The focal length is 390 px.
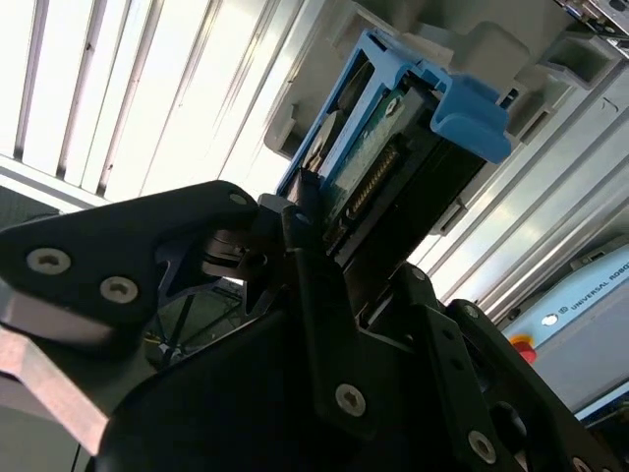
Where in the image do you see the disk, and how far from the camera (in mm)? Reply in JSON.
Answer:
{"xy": [393, 167], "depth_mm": 108}

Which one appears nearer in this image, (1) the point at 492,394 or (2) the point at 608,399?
(1) the point at 492,394

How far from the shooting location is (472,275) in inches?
17.93

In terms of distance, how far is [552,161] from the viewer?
0.378 meters

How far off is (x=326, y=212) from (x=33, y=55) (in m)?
0.344

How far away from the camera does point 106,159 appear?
0.383 meters

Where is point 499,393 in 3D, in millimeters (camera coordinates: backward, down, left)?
(-101, 42, -49)

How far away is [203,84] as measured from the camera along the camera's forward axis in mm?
342

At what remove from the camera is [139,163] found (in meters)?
0.383

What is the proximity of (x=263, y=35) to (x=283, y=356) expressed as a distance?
1.020ft

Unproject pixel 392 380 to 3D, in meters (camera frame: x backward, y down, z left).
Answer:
(-0.083, 0.031, -0.017)

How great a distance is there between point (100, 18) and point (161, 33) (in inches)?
1.94

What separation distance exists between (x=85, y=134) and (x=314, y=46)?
229 mm

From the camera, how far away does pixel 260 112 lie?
355 millimetres

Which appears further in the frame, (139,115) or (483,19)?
(139,115)

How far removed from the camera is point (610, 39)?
29.0cm

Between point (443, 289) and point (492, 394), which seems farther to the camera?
point (443, 289)

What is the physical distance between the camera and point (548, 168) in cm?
38.3
